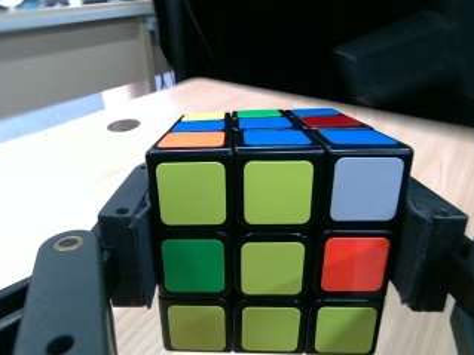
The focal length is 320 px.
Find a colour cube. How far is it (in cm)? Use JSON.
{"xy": [278, 181], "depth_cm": 7.6}
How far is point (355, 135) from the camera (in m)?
0.08
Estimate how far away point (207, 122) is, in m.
0.10
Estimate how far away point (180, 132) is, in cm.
8.8
